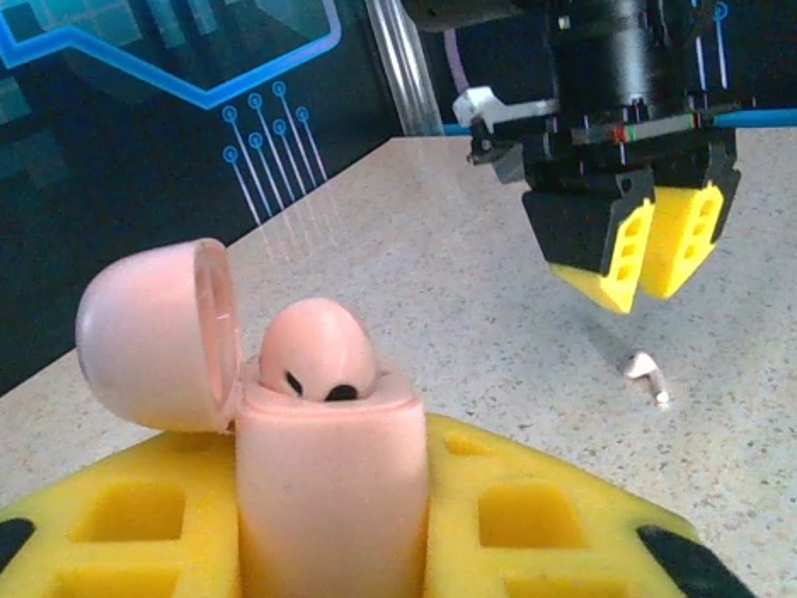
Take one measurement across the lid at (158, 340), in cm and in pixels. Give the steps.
Actual size ≈ 1.8 cm
Edges: (146, 252), (171, 429)
Apparent size = sqrt((171 - 146)^2 + (429 - 252)^2) = 179 px
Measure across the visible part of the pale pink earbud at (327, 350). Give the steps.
Actual size ≈ 1.2 cm
Edges: (261, 350), (372, 350)
Apparent size = 372 - 261 = 111 px
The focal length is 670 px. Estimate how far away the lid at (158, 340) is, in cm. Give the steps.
Distance from the camera = focal length * actual size / apparent size = 670 * 1.8 / 179 = 6.7 cm
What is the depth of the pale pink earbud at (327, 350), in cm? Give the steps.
Distance from the camera = focal length * actual size / apparent size = 670 * 1.2 / 111 = 7.2 cm
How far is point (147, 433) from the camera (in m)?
0.450
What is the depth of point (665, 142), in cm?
27.9
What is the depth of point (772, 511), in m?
0.258
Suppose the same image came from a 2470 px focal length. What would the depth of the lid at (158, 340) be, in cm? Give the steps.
Distance from the camera = focal length * actual size / apparent size = 2470 * 1.8 / 179 = 24.8 cm
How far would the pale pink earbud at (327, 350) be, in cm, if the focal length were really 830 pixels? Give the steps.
Distance from the camera = focal length * actual size / apparent size = 830 * 1.2 / 111 = 9.0 cm
